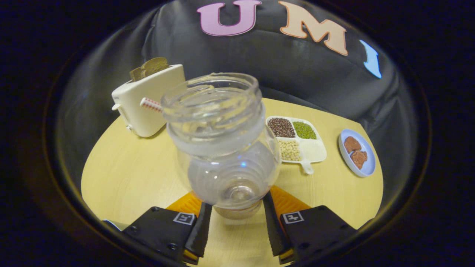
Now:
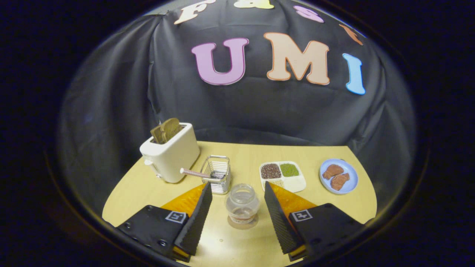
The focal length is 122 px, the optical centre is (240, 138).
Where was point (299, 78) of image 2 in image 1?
[316, 40]
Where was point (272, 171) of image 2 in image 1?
[283, 128]
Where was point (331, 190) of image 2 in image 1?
[352, 167]
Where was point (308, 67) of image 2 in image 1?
[325, 34]
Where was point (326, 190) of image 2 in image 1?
[346, 167]
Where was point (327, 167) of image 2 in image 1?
[345, 138]
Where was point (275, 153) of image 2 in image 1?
[285, 108]
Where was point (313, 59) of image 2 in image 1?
[331, 31]
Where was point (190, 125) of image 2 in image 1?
[179, 65]
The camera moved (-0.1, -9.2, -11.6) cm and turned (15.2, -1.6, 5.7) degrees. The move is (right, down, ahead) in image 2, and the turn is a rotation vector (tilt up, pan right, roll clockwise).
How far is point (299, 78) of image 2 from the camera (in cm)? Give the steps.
Match in image 1: (316, 40)
Lens distortion: too large to triangulate
Estimated depth ≈ 49.3 cm
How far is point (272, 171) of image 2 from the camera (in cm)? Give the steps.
Match in image 1: (283, 128)
Lens distortion: too large to triangulate
Estimated depth ≈ 37.5 cm
